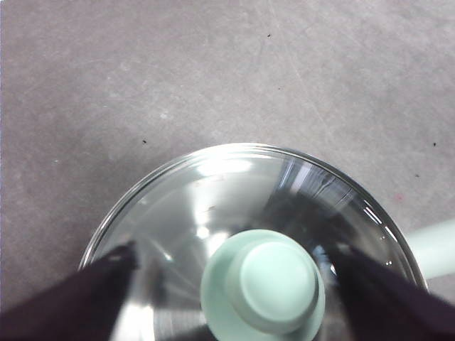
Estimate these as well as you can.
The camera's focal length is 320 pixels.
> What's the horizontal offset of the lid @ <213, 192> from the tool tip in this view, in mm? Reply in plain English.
The off-center distance of the lid @ <213, 192> from the gripper centerline is 11 millimeters to the left.
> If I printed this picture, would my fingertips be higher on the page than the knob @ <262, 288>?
Yes.
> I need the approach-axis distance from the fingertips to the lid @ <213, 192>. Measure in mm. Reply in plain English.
For the fingertips to be even with the lid @ <213, 192>, the arm must advance 45 millimeters.
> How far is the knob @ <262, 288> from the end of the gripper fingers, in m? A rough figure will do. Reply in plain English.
Straight-line range from the fingertips to the knob @ <262, 288>: 0.02 meters.
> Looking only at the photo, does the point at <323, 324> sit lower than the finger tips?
Yes.
